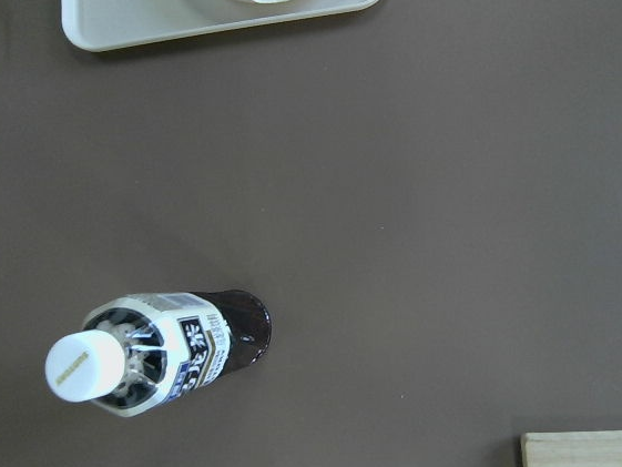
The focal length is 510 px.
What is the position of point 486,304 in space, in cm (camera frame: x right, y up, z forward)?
(13.6, -5.5, 39.4)

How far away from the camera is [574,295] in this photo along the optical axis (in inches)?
15.02

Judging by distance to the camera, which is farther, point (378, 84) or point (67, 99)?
point (67, 99)

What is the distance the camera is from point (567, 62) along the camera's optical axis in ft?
1.308

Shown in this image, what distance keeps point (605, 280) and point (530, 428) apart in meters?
0.125

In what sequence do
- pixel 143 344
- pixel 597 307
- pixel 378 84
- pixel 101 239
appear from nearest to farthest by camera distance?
pixel 143 344 < pixel 597 307 < pixel 378 84 < pixel 101 239

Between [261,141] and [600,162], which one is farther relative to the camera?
[261,141]

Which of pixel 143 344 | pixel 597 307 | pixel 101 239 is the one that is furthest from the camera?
pixel 101 239

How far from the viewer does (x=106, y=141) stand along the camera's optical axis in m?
0.472

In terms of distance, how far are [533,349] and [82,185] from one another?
16.09 inches

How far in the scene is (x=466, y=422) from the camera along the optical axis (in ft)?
1.275

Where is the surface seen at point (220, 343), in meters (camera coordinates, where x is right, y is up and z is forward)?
(-0.056, -0.067, 0.315)

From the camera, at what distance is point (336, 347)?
1.355ft

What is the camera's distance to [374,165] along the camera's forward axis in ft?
1.382

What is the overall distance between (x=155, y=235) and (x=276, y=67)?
18.1 cm

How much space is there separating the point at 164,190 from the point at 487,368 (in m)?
0.307

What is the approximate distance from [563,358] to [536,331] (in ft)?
0.091

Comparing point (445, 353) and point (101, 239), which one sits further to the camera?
point (101, 239)

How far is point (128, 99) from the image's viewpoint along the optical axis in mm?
472

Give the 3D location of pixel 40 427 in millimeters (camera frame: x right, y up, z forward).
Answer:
(-239, -172, 457)

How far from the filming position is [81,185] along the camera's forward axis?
0.473 m

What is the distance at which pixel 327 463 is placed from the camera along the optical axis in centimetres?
40.6

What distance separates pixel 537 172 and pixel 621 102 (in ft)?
0.269
